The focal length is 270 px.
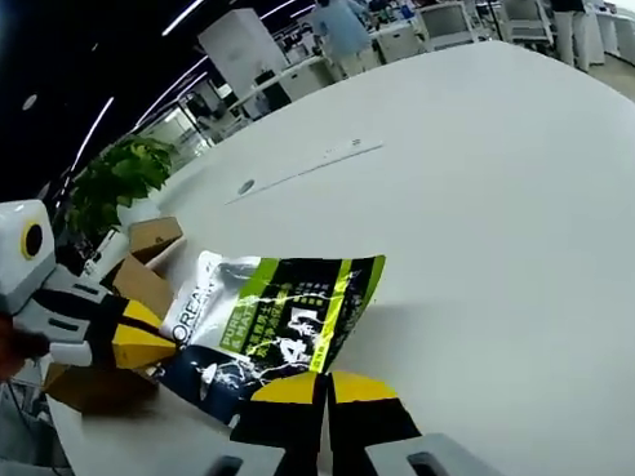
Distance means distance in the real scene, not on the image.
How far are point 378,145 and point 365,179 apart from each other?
8.0 centimetres

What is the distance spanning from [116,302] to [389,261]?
21.3cm

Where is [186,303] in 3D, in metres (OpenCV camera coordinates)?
(-0.099, 0.048, 0.183)

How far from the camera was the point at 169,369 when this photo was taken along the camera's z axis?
15.1 cm

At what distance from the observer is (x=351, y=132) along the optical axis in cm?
42.3

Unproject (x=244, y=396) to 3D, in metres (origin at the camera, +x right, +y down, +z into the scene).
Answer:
(-0.042, 0.089, 0.131)

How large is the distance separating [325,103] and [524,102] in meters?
0.487

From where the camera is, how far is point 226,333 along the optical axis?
0.158 meters

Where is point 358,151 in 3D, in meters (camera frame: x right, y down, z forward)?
(0.056, -0.120, 0.361)

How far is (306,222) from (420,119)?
23.0 centimetres

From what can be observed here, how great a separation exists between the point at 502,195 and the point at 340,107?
465 millimetres

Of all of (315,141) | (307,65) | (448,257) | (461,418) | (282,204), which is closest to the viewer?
(461,418)

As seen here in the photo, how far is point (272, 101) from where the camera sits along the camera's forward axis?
13.383ft

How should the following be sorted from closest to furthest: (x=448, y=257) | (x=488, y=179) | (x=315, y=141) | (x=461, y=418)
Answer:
(x=461, y=418), (x=448, y=257), (x=488, y=179), (x=315, y=141)

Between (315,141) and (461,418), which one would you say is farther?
(315,141)

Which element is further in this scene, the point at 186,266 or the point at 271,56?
the point at 271,56

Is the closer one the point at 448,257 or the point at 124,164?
the point at 448,257

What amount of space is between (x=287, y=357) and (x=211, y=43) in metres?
5.989

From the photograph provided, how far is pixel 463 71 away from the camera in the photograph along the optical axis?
16.85 inches

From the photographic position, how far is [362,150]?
0.357 m

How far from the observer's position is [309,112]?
653 mm

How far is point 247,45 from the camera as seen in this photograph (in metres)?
4.165

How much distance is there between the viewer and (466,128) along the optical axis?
11.11 inches
